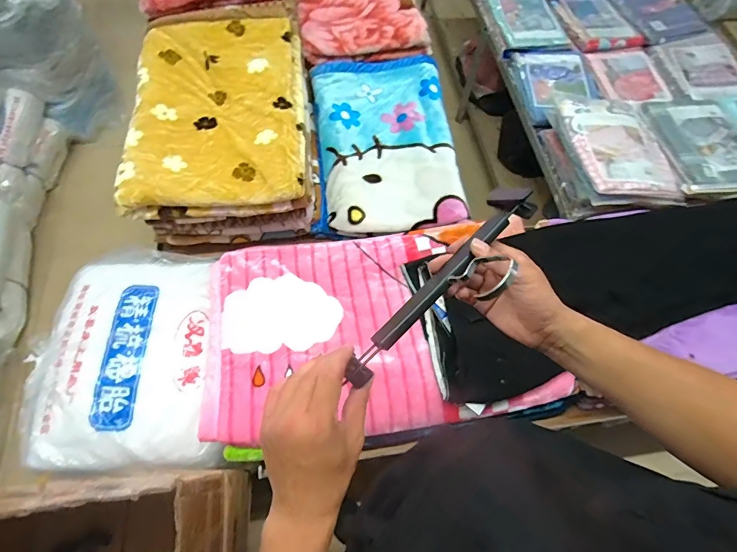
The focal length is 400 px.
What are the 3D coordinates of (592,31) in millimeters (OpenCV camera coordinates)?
(952, -1039, 1709)

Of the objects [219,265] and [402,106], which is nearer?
[219,265]

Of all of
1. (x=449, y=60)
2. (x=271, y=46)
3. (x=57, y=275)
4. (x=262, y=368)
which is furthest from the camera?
(x=449, y=60)

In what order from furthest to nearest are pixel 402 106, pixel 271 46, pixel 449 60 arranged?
1. pixel 449 60
2. pixel 402 106
3. pixel 271 46

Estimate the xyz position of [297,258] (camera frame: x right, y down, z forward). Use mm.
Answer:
(-190, -47, 1079)

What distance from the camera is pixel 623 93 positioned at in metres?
1.630

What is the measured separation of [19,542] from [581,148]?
1809 mm

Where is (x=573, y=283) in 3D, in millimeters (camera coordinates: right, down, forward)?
(564, 21, 1105)

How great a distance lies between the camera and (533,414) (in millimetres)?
1016

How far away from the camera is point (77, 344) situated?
3.436ft

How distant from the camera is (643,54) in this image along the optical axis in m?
1.710

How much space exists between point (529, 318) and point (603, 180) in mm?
1013

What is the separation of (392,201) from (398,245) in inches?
7.96

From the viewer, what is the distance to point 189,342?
3.526ft

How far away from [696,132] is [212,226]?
1.636m

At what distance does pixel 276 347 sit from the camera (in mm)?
980

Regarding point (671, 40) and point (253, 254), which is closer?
point (253, 254)

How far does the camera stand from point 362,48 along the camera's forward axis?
4.925ft

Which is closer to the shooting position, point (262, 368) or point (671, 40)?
point (262, 368)

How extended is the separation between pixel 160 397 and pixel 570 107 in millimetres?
1548

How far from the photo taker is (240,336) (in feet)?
3.203

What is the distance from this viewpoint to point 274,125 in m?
1.110

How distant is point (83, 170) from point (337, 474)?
2.279 meters
